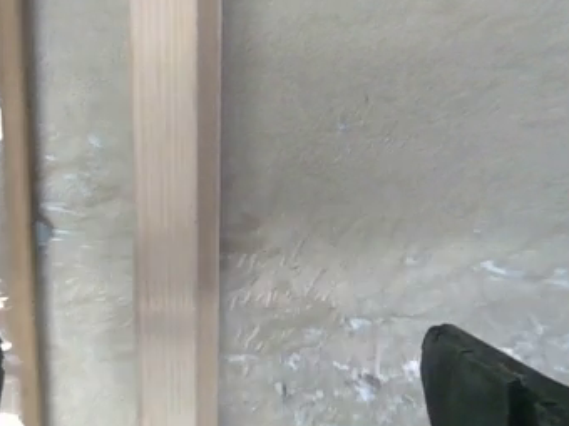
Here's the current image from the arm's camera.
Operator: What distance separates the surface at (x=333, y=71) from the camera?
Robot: around 0.180 meters
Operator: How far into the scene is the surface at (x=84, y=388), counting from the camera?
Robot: around 0.194 meters
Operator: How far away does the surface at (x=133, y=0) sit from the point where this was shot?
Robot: around 0.172 meters
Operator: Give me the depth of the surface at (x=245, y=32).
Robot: around 0.176 meters
